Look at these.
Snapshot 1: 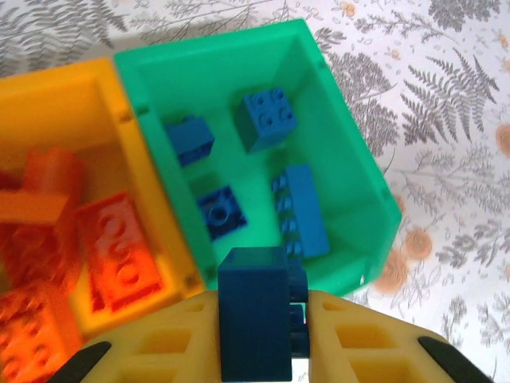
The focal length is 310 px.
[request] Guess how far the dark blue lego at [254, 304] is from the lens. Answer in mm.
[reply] 78
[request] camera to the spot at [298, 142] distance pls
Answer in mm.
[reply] 239
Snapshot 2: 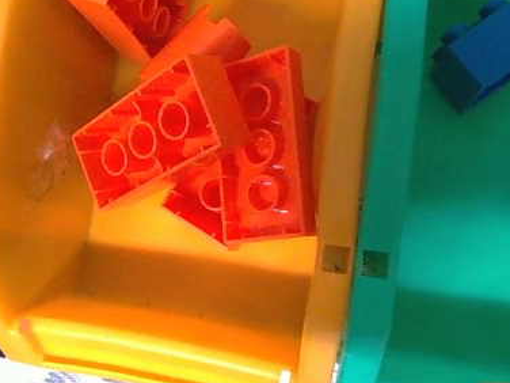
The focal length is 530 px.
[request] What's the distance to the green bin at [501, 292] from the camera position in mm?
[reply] 199
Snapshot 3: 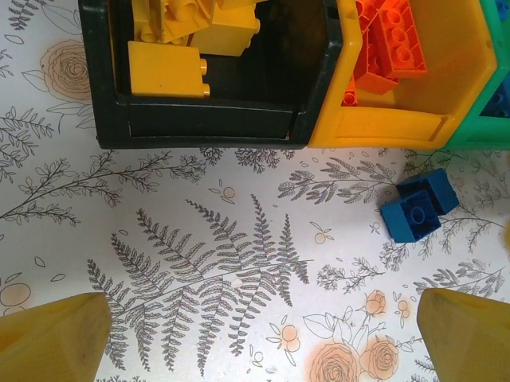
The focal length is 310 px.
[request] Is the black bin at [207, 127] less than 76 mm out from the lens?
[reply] no
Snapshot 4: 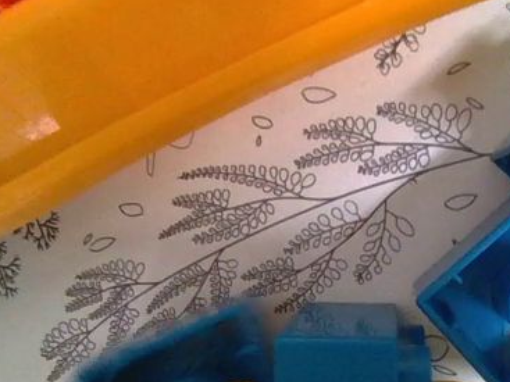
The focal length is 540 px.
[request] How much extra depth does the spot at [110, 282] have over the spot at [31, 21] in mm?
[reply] 47
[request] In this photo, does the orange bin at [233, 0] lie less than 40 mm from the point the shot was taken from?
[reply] no
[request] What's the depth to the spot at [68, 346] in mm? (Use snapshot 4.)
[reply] 126
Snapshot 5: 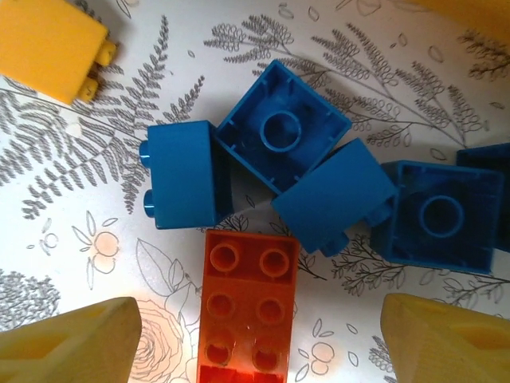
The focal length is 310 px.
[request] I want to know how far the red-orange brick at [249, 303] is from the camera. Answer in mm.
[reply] 103
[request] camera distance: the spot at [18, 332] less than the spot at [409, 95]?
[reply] yes
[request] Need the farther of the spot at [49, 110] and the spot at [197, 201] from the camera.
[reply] spot at [49, 110]
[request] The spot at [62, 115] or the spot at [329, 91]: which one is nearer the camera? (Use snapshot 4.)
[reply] spot at [62, 115]
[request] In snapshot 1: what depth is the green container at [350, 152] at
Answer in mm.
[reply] 191
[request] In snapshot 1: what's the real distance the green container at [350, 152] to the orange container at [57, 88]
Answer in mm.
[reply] 163
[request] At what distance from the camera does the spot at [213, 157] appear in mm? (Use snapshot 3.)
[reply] 205
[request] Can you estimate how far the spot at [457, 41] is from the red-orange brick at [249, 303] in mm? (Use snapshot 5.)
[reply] 121
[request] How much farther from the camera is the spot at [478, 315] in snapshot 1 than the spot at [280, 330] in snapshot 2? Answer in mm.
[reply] 71
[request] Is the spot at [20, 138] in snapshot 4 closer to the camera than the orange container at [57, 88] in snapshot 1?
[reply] yes
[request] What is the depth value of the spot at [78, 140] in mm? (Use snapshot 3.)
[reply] 178
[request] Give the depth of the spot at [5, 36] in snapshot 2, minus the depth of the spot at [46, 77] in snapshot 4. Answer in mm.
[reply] 79
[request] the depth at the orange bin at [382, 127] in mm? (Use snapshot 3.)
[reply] 210
